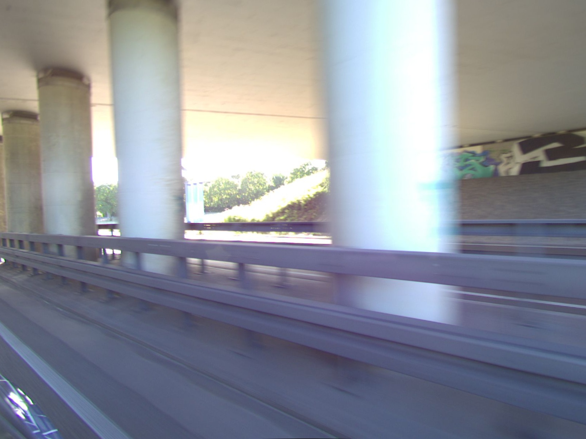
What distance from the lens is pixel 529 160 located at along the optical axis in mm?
22671

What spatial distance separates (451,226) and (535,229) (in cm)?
1846

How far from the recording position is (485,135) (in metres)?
22.9

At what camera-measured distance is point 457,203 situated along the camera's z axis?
22641 millimetres

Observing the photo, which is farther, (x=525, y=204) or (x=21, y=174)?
(x=525, y=204)

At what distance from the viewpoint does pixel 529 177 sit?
71.2 ft

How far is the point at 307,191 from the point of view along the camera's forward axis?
32914 millimetres

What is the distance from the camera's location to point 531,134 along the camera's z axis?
23044 millimetres

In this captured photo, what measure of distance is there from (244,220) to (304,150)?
1857cm

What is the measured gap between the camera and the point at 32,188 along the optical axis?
14307mm

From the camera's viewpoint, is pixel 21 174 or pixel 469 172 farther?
pixel 469 172

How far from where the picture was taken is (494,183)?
74.2 ft

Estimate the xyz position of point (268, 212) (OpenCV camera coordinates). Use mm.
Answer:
(-2213, -625, 34058)

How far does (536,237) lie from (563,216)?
347mm

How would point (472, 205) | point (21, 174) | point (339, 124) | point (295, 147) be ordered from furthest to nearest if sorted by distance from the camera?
1. point (295, 147)
2. point (472, 205)
3. point (21, 174)
4. point (339, 124)

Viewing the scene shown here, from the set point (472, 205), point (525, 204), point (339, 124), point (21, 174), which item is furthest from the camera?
point (472, 205)

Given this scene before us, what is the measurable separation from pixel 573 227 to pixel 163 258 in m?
6.26

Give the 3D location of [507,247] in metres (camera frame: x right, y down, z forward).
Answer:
(1.24, 0.16, 2.06)

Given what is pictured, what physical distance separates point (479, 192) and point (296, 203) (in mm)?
15342

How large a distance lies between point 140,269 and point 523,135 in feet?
80.4

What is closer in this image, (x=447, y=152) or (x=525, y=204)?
(x=525, y=204)

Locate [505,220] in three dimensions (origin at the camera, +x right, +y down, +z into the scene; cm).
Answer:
(1163, 4, 1947)

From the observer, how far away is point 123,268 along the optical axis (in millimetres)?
10054
